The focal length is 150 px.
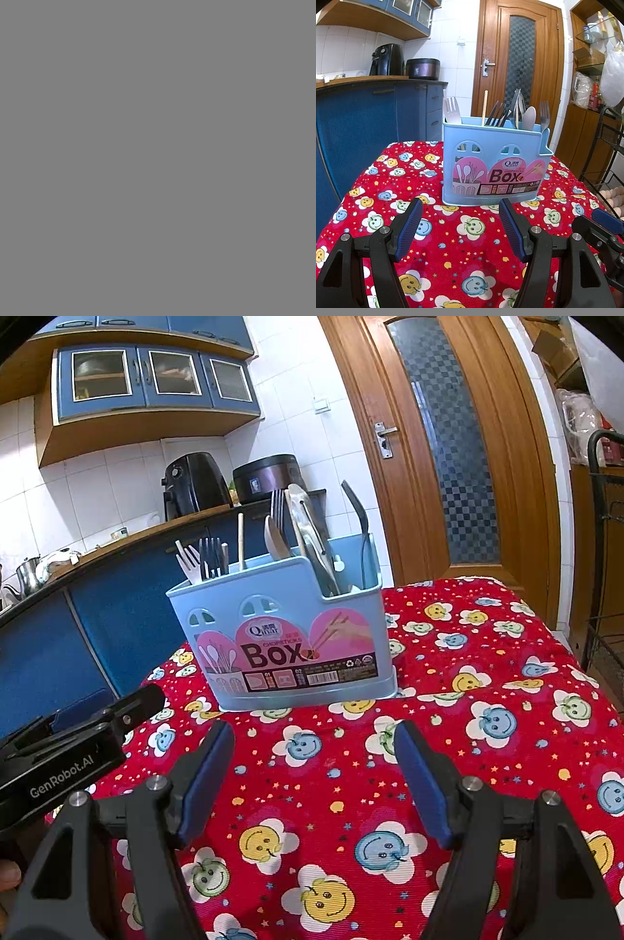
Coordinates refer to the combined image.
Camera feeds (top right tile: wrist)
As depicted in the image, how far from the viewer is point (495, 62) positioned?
1152 millimetres

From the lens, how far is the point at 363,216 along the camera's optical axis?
170 millimetres

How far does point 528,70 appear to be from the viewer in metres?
1.140

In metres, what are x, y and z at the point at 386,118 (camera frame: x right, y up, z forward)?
(-0.413, 0.183, 0.636)

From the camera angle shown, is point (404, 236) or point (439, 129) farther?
point (439, 129)

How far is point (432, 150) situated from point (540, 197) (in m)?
0.312

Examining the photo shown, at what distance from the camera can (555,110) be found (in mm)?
1240

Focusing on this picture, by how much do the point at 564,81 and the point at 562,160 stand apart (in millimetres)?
783

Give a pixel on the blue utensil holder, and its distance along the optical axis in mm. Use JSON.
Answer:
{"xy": [495, 165], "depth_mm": 208}

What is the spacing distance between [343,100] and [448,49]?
47.63 inches

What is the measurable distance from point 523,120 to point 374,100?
61.5cm

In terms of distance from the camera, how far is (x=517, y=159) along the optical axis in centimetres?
20.2

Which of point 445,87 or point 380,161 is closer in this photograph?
point 380,161

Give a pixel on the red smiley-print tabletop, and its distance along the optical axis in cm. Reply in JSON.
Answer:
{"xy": [441, 237], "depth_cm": 17.0}

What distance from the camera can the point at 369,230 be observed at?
0.494 feet

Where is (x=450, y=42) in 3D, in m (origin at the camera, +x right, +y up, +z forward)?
(-0.174, 1.115, 1.134)

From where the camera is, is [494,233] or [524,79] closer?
[494,233]

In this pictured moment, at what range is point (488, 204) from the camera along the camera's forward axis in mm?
243

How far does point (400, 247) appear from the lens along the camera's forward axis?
59mm
